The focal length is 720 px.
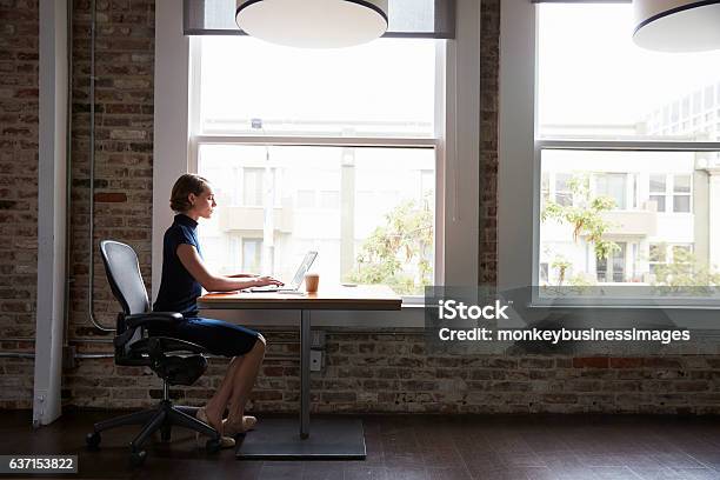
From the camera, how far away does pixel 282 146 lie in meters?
4.88

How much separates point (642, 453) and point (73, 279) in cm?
366

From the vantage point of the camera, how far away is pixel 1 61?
4.75 meters

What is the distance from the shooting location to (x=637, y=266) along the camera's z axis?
194 inches

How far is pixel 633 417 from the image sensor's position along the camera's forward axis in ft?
15.7

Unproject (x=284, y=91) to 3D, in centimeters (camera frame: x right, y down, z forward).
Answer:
(-52, -102, 493)

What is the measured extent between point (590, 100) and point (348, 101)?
64.9 inches

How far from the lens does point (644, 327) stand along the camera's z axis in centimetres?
486

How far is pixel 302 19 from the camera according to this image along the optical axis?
342cm

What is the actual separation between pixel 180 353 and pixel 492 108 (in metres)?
2.60

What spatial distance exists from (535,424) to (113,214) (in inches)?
121

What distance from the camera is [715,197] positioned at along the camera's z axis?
493 cm

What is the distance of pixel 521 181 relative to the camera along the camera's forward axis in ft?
15.6

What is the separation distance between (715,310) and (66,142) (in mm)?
4455

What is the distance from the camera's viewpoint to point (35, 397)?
4453mm

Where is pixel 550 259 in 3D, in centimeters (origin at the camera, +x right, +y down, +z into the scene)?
(129, 13, 489)

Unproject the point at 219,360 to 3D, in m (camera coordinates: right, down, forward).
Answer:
(-0.94, 0.80, 4.81)

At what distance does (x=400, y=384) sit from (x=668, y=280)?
196 centimetres

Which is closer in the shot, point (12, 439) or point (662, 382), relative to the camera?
point (12, 439)
